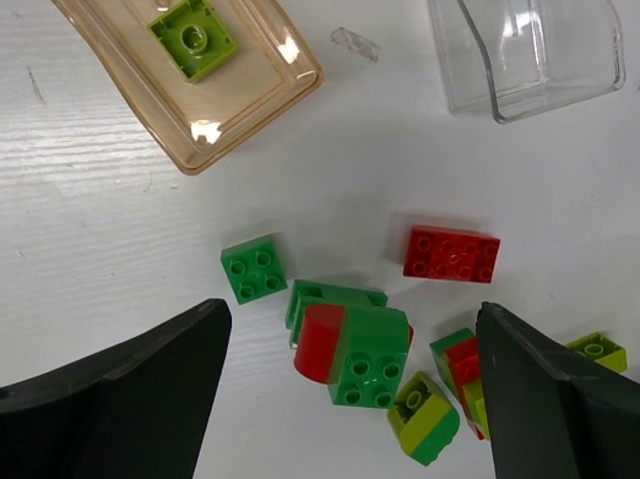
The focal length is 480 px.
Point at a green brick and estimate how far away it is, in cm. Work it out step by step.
Location: (373, 343)
Edges: (358, 406), (382, 308)
Size in the image = √((382 − 358)² + (406 − 308)²) = 101 px
Physical size ≈ 4.9 cm
Depth = focal length × physical size / size in the image = 480 × 4.9 / 101 = 23.3 cm
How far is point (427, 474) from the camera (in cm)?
38.7
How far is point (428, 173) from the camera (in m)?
0.316
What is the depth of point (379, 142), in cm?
30.3
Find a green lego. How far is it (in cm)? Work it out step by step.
Location: (190, 33)
Edges: (169, 55), (218, 20)
Size in the image = √((218 − 169)² + (55 − 20)²) = 60 px
Physical size ≈ 3.1 cm
Depth = focal length × physical size / size in the image = 480 × 3.1 / 60 = 24.8 cm
